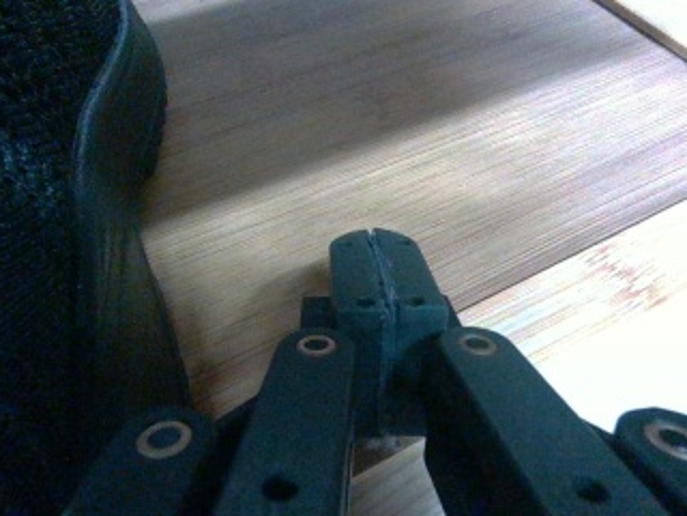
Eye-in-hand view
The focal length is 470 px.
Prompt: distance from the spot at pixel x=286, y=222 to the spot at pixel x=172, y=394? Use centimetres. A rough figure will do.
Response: Roughly 5 centimetres.

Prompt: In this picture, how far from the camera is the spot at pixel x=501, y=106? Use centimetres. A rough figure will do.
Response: Roughly 15 centimetres.

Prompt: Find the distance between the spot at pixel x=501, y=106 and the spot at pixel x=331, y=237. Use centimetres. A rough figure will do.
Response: Roughly 7 centimetres.

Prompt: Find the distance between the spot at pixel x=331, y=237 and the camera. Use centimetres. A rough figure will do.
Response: Roughly 12 centimetres.

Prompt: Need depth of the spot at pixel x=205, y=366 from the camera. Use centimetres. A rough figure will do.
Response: Roughly 10 centimetres.

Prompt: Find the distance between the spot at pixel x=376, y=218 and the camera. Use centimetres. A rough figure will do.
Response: Roughly 13 centimetres.

